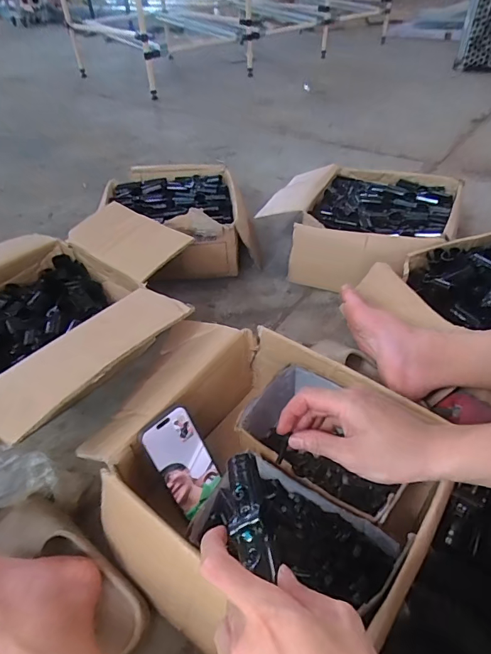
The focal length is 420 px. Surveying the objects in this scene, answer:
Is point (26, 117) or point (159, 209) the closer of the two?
point (159, 209)

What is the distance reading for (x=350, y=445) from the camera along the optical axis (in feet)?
1.188

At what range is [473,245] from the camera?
79.5 cm

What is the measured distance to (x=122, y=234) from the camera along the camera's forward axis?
31.44 inches

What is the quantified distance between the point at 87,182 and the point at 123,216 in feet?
2.169

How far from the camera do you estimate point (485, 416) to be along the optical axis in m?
0.637

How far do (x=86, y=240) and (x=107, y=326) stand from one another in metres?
0.259

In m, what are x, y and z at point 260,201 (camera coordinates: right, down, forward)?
(0.049, -0.419, 1.386)

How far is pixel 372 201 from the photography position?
1006 mm

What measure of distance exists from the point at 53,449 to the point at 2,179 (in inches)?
46.99

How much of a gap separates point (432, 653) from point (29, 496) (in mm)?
494

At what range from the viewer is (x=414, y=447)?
0.344 m

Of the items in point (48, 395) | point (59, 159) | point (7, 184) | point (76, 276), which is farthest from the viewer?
point (59, 159)

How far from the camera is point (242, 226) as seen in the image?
2.985 feet

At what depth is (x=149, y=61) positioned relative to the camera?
2156 mm

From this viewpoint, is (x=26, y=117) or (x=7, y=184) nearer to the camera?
(x=7, y=184)

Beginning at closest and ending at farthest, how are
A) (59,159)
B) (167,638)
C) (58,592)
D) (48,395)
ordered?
1. (58,592)
2. (167,638)
3. (48,395)
4. (59,159)

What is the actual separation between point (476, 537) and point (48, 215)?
1.269 metres

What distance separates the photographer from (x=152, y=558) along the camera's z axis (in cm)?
44.5

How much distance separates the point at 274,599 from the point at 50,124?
193.8 centimetres

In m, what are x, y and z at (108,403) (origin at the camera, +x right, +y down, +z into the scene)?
(-0.229, 0.127, 0.695)

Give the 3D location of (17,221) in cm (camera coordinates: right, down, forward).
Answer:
(-67.5, -31.1, 123.0)

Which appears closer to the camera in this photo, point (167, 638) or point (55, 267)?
point (167, 638)
